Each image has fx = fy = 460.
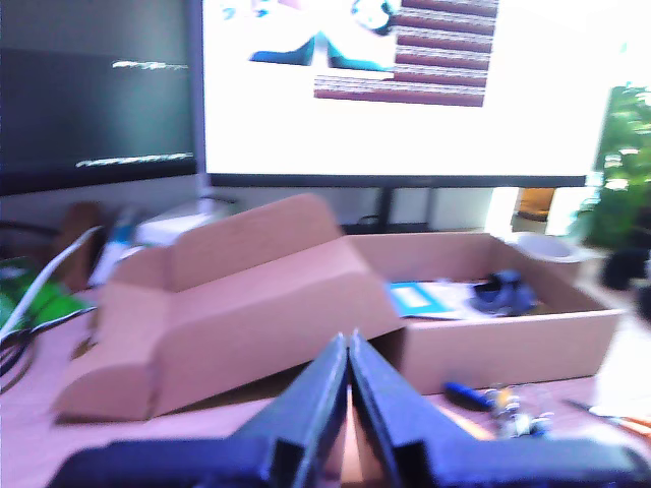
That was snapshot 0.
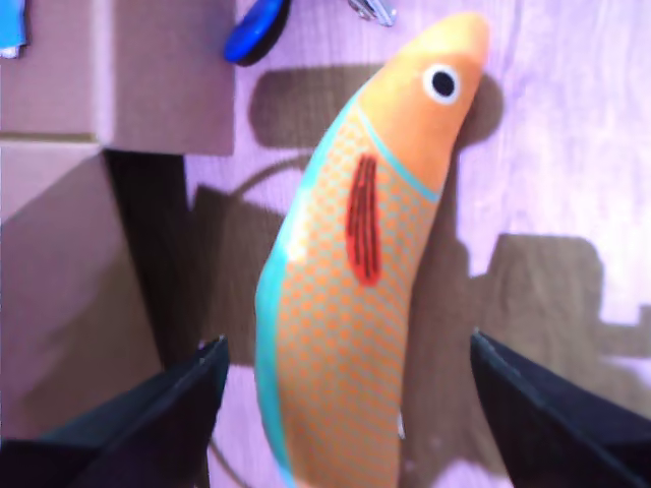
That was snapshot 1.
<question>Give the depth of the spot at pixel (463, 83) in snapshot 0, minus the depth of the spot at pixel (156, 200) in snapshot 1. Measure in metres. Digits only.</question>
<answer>0.361</answer>
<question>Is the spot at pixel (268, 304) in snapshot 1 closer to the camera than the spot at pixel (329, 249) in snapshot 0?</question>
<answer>Yes</answer>
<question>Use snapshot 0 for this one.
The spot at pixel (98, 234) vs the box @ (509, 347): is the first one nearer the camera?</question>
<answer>No</answer>
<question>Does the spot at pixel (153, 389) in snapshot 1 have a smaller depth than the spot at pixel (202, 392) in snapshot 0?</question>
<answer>Yes</answer>
